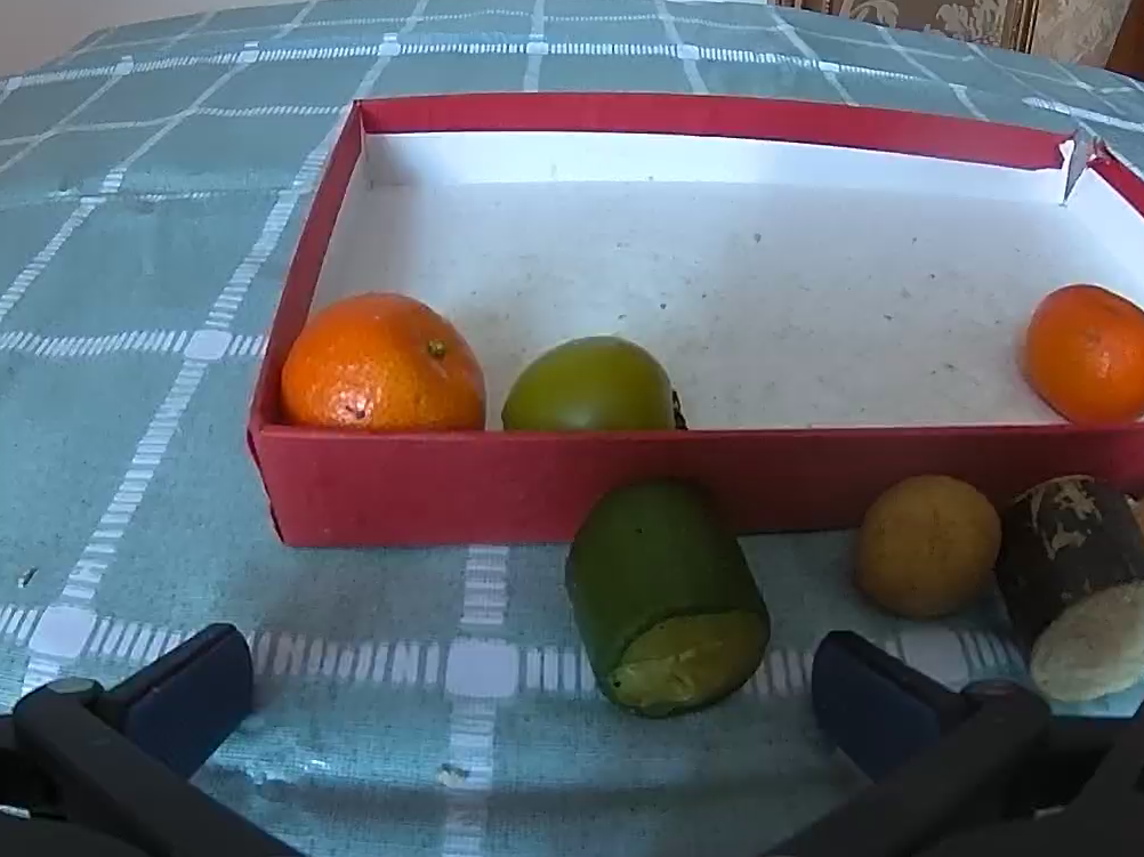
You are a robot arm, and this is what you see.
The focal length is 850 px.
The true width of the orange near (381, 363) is 3.9 centimeters.
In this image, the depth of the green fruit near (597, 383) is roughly 16.7 centimeters.
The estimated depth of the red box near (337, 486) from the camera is 16.0 centimeters.
